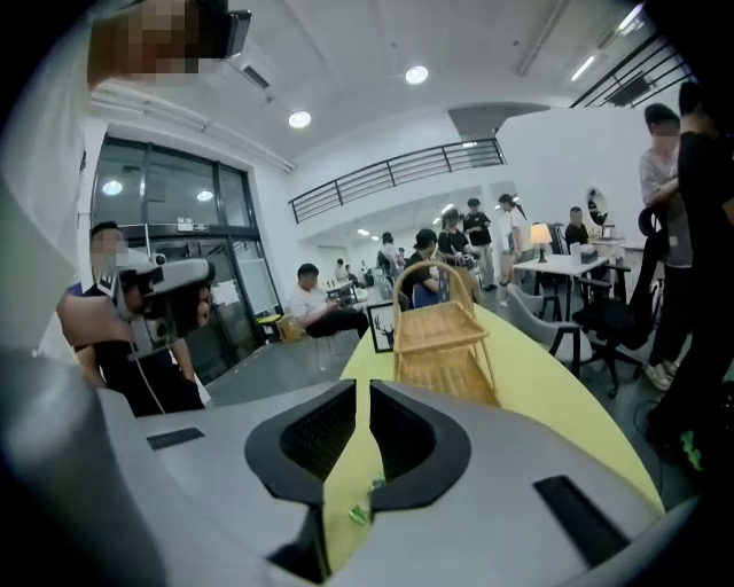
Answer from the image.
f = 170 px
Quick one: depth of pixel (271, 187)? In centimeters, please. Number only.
387.9
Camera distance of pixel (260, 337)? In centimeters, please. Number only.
334.6
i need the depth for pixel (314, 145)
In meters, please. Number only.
3.903
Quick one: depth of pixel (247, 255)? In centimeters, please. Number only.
350.9
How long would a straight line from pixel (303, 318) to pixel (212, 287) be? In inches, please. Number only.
90.6
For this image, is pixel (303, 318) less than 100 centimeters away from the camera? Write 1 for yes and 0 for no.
0
